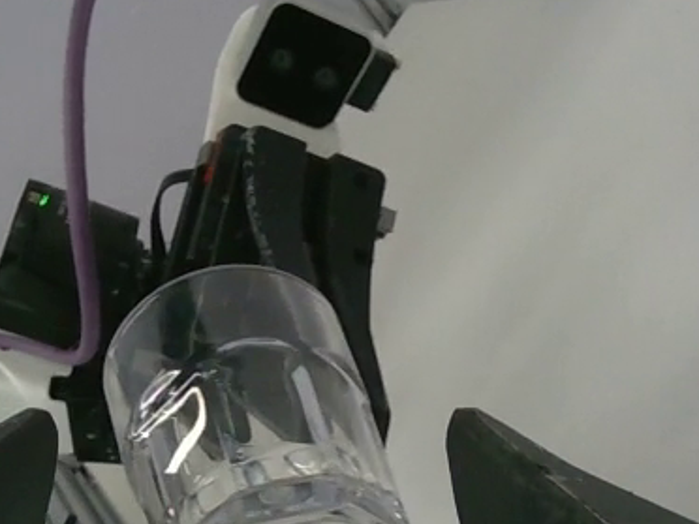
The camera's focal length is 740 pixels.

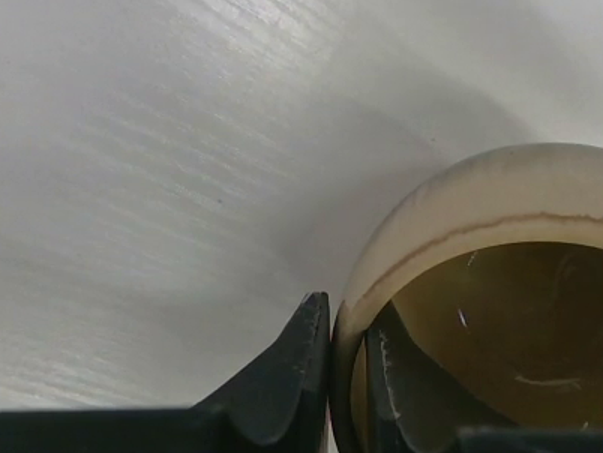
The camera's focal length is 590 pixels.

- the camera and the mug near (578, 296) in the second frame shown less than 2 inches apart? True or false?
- false
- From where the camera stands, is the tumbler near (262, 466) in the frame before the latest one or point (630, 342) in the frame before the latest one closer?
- the tumbler near (262, 466) in the frame before the latest one
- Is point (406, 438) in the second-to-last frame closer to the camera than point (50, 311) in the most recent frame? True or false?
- false
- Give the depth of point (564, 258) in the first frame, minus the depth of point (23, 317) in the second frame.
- 16.6 inches
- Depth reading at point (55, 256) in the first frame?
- about 11.7 inches
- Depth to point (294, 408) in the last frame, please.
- about 3.1 inches
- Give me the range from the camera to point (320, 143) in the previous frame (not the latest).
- about 11.6 inches
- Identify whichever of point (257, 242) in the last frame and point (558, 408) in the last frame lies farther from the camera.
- point (257, 242) in the last frame
